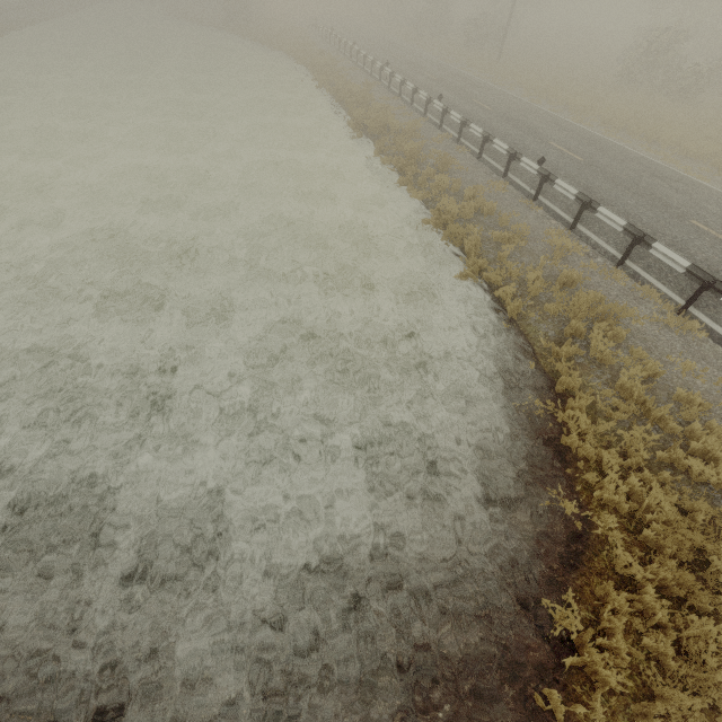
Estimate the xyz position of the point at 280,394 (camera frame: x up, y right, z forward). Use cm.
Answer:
(-65, -157, 705)

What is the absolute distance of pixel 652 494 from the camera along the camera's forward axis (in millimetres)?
5211

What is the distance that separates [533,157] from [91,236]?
1621cm

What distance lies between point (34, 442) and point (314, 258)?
24.5 ft

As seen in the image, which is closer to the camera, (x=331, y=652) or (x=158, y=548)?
(x=331, y=652)

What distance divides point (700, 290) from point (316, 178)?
12712 mm

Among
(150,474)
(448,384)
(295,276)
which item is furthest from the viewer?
(295,276)

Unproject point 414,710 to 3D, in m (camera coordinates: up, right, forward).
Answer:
(-3.87, 0.59, 4.00)

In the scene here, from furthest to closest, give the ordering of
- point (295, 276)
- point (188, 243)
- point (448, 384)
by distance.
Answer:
point (188, 243) > point (295, 276) > point (448, 384)

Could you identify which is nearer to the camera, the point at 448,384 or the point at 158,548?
the point at 158,548

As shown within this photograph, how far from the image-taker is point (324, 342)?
811 cm

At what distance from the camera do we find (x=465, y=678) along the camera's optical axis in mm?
4184

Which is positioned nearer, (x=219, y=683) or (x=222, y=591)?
(x=219, y=683)

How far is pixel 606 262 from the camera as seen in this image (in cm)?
991

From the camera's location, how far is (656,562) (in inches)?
185

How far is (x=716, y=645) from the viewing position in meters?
4.18

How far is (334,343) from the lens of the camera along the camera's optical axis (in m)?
8.09

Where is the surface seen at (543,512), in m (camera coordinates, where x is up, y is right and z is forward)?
(-2.31, 2.78, 5.50)

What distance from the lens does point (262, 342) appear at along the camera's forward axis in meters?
8.03

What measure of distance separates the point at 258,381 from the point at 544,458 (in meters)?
5.42
